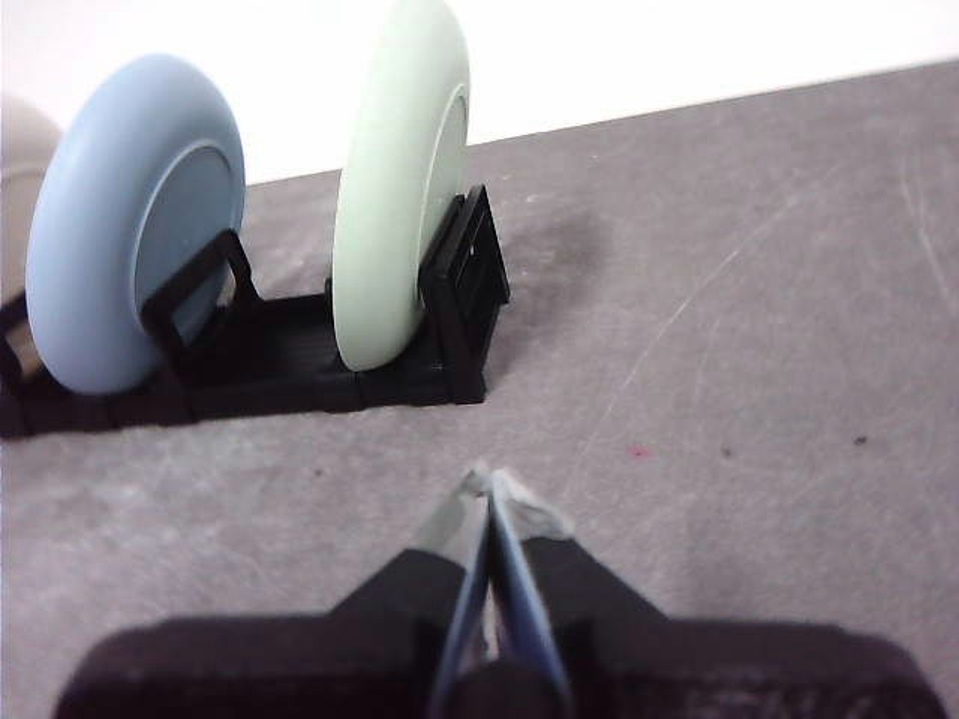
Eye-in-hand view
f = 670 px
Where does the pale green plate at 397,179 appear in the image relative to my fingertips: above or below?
Above.
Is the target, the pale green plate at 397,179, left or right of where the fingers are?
Left.
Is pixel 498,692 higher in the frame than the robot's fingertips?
No.
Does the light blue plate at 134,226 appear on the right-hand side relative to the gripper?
No.
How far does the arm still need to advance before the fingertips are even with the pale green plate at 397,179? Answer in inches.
7.0 in.
